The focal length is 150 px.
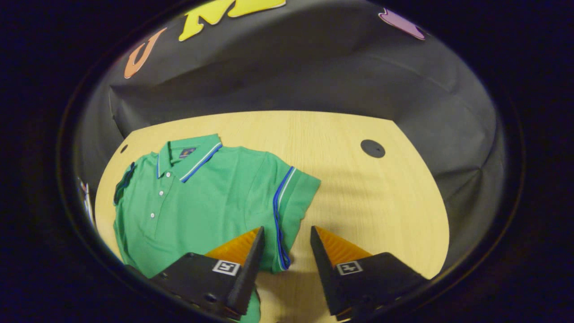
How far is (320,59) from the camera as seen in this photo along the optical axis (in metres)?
0.230

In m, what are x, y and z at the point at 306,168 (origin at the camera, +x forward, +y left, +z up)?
(0.206, -0.027, -0.005)

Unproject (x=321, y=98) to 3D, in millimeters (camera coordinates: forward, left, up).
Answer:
(322, -84, 193)

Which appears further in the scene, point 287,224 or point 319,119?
point 319,119

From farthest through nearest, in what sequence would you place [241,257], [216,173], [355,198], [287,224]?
[216,173], [355,198], [287,224], [241,257]

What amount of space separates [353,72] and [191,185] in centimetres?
40.9

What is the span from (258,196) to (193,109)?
0.444 m

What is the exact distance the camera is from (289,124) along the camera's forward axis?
0.287m

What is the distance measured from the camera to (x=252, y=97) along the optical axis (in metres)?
0.342

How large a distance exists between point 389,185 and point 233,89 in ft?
1.430

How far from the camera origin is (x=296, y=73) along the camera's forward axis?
27.2cm

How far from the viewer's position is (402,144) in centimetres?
25.1

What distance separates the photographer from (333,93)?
30.2 cm

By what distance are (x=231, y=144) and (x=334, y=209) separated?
0.211 meters

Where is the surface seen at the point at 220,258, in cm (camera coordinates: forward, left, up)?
(7.1, 4.7, -7.3)

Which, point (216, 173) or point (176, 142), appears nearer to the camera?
point (216, 173)

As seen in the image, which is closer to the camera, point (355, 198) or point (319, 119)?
point (355, 198)

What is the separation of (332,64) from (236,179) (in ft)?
1.086

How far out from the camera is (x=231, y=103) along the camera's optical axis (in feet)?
1.191

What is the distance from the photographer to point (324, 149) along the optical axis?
0.769 ft

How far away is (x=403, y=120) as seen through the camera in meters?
0.296

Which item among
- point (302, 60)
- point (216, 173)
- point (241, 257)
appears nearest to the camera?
point (241, 257)

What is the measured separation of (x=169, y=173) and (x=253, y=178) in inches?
6.63
